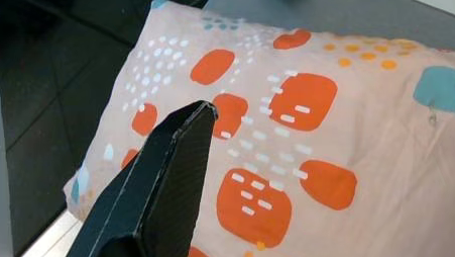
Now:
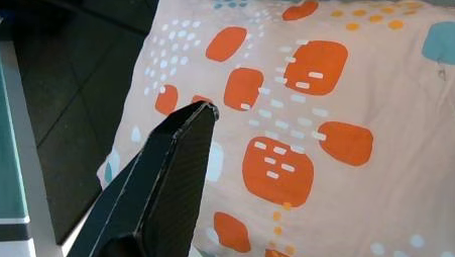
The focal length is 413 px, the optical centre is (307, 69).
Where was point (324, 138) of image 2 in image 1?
[305, 176]
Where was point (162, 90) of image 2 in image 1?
[141, 108]
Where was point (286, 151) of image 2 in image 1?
[264, 186]
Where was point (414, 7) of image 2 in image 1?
[408, 48]
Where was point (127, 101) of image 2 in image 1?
[103, 116]
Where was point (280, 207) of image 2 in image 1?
[253, 247]
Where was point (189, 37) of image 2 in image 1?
[175, 56]
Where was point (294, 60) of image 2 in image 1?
[281, 91]
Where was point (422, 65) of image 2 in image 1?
[412, 109]
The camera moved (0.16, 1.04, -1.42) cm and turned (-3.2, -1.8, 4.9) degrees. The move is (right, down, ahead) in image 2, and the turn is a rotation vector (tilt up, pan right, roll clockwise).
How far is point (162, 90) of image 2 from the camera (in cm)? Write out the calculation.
In image 1: (141, 108)
Lens distortion: small
With the camera's turn undone = (141, 108) rotated by (3.2, 1.8, -4.9) degrees = (159, 98)
Shift in y = 98 − 90 = 8 px, too small to triangulate
Depth ≈ 54.3 cm
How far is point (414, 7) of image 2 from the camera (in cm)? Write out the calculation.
In image 1: (408, 48)
Lens distortion: small
With the camera's turn undone = (408, 48) rotated by (3.2, 1.8, -4.9) degrees = (419, 15)
Shift in y = 15 − 7 = 8 px, too small to triangulate
Depth ≈ 44.3 cm
